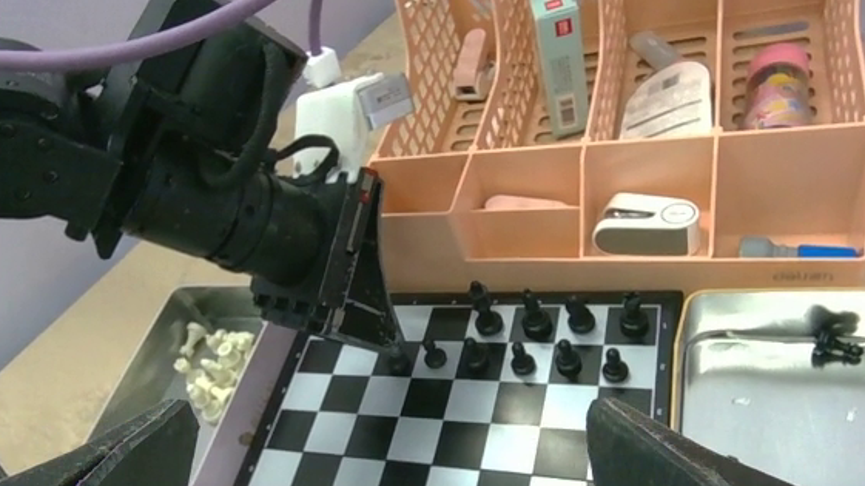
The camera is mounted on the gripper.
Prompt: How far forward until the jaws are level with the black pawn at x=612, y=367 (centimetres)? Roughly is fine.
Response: 16 centimetres.

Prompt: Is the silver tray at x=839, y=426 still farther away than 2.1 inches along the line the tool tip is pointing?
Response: yes

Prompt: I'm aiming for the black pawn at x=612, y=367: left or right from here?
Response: The black pawn at x=612, y=367? right.

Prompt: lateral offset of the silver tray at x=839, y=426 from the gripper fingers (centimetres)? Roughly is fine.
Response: 24 centimetres to the right or so.

